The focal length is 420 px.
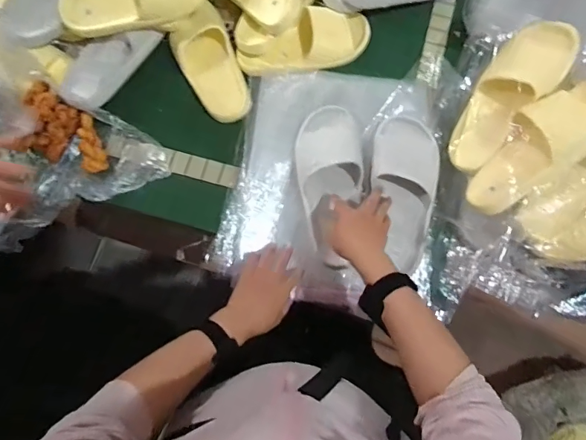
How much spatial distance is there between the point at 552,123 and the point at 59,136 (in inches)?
30.44

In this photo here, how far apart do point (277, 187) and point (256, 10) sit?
0.317 metres

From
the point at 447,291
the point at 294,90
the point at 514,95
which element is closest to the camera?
the point at 514,95

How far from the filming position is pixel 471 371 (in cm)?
41.3

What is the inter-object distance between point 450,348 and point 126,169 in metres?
0.572

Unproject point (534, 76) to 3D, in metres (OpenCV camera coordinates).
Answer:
(0.373, -0.222, 0.599)

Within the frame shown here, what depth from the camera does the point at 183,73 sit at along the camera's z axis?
75.6 centimetres

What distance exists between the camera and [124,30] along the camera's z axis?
2.297ft

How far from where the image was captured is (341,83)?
716 millimetres

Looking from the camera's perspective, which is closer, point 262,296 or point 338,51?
point 262,296

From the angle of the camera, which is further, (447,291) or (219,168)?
(219,168)

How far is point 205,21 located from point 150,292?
85.3cm

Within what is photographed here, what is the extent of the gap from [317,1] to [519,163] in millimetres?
453

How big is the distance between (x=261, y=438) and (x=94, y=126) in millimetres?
610

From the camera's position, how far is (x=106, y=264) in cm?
133.7

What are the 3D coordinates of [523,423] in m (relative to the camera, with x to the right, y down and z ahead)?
(0.321, 0.279, 0.574)

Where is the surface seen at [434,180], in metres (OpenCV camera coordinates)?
(0.231, -0.065, 0.656)

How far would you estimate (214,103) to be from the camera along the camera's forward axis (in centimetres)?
74.3

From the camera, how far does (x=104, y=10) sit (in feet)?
2.328

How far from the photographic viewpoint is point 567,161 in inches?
20.92

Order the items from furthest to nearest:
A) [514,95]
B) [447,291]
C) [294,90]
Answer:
[294,90]
[447,291]
[514,95]

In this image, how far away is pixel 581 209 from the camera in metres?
0.536
